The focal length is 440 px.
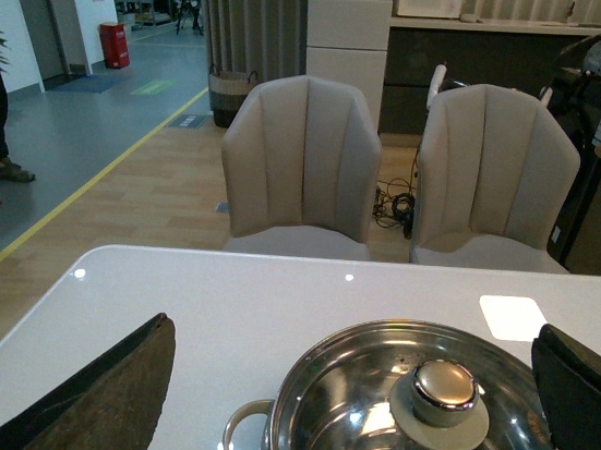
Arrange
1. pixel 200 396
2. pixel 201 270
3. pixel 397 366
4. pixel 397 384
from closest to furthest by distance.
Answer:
pixel 397 384 → pixel 397 366 → pixel 200 396 → pixel 201 270

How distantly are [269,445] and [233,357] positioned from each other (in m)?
0.278

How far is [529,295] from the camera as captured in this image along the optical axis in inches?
27.79

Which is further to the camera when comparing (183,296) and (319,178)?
(319,178)

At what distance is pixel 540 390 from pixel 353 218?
1.317 metres

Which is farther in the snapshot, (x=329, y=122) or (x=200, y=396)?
(x=329, y=122)

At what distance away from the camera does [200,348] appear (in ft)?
1.956

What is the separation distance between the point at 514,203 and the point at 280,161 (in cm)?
77.2

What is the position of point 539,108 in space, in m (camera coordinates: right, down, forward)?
(0.725, -0.354, 1.308)

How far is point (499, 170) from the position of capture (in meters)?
1.370

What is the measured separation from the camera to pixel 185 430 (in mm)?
478

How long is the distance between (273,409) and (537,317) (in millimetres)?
504

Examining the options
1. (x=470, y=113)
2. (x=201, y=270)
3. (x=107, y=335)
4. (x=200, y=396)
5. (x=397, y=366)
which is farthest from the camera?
(x=470, y=113)

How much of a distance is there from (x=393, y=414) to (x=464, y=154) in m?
1.197

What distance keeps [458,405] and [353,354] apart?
0.127 meters

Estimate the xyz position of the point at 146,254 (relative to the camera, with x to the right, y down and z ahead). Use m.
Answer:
(-0.282, 0.054, 0.804)

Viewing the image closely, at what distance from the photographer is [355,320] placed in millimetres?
649

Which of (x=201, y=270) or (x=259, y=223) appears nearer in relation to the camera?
(x=201, y=270)

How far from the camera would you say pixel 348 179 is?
1.383 m

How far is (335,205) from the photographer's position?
1461 mm

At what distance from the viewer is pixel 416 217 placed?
4.559 ft

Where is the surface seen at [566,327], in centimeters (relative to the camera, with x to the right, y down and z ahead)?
(40.4, 15.5, 64.0)

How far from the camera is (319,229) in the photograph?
1495 millimetres
